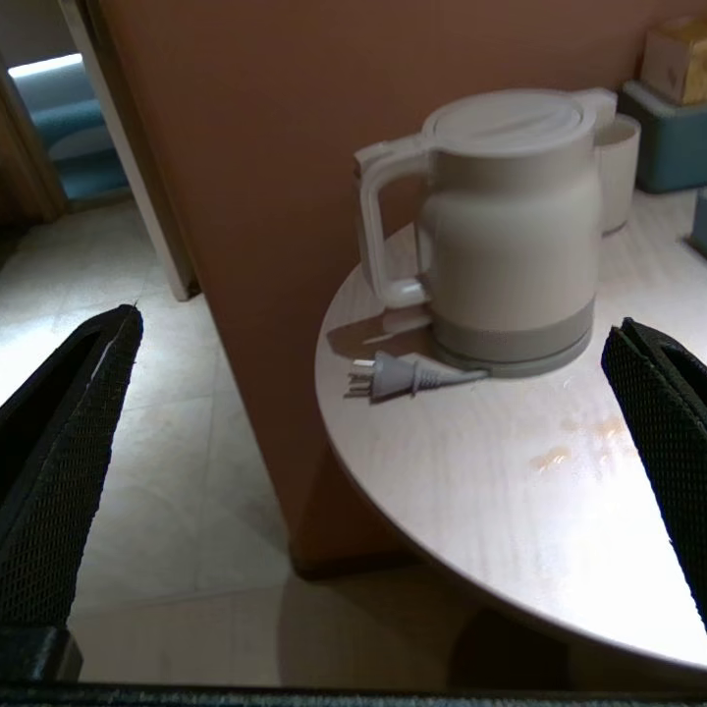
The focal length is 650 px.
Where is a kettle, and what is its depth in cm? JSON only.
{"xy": [501, 148], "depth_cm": 42.7}
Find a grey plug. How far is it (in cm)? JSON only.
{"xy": [387, 376], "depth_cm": 51.4}
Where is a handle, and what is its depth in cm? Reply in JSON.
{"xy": [396, 158], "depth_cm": 44.5}
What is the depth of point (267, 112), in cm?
73.0
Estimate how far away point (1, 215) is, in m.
2.80
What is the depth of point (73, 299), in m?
2.29
